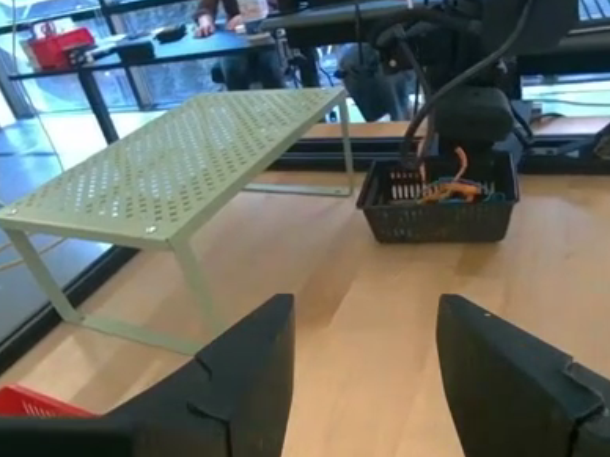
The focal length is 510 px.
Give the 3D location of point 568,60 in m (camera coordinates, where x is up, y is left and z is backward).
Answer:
(0.275, -0.431, -0.817)

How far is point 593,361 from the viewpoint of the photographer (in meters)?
0.364

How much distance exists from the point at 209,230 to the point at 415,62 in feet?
1.104

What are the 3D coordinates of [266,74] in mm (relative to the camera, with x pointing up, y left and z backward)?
(602, 150, -1993)

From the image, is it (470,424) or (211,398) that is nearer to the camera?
(211,398)

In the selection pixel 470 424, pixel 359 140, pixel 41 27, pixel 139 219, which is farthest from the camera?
pixel 41 27

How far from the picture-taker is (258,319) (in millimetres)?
90

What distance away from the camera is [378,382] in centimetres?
39.1

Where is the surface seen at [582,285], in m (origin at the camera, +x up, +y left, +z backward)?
(-0.049, -0.240, -0.433)

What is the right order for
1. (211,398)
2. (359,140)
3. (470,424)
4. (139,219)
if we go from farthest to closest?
1. (359,140)
2. (139,219)
3. (470,424)
4. (211,398)

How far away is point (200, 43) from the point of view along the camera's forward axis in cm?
216.2

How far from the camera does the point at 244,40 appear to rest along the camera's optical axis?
6.613ft

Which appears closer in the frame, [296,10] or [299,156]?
[299,156]

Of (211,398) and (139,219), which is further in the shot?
(139,219)

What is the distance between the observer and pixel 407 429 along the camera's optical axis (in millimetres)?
351

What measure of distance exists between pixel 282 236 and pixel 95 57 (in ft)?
7.211

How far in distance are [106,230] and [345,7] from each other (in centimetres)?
77.0

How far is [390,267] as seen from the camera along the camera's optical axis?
511 mm

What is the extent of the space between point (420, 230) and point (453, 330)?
0.428 m

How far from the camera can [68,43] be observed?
2.524 m

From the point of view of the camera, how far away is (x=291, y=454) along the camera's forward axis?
1.158ft

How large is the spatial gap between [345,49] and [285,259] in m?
0.622

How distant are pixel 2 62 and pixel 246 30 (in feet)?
11.091
